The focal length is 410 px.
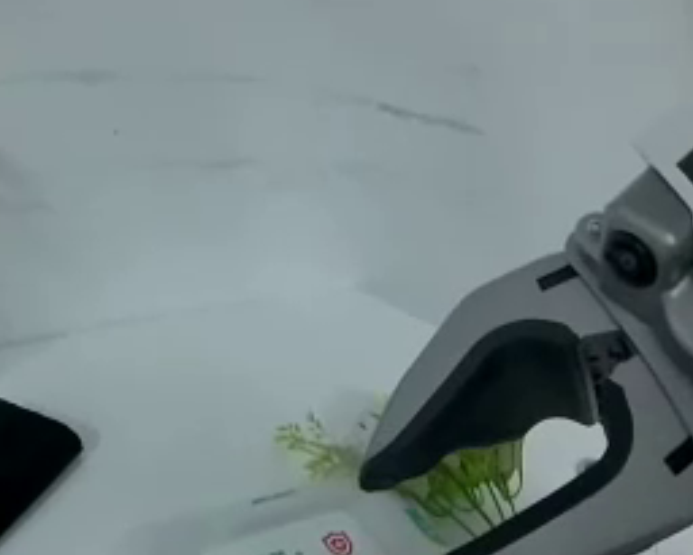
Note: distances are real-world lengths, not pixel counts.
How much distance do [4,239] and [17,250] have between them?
0.82 inches

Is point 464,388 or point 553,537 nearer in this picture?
point 553,537

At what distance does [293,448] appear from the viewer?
291mm

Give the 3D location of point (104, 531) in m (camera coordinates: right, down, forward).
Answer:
(-0.151, 0.162, 0.195)

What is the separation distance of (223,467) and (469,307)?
222 millimetres

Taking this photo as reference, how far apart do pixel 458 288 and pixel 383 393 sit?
594mm

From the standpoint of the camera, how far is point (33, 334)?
418 mm

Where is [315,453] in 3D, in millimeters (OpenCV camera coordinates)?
(-18, 125, 280)

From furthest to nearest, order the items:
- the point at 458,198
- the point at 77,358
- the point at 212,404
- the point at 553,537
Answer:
the point at 458,198, the point at 77,358, the point at 212,404, the point at 553,537

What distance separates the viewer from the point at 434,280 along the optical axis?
2.995ft

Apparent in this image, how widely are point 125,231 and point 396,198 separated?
0.469m

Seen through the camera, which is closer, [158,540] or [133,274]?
[158,540]

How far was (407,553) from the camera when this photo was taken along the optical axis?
0.668 feet

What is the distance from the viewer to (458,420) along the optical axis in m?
0.158

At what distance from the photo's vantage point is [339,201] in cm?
69.2

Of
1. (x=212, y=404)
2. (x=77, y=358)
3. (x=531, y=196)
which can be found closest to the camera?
(x=212, y=404)

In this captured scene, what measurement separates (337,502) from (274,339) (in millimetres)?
306

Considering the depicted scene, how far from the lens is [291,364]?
45.9 cm

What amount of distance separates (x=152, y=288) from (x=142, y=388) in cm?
19.5

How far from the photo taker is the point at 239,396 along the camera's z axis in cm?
37.9

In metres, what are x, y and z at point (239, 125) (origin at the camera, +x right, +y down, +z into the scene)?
(-0.131, -0.207, 0.551)

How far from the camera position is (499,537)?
11.7 cm
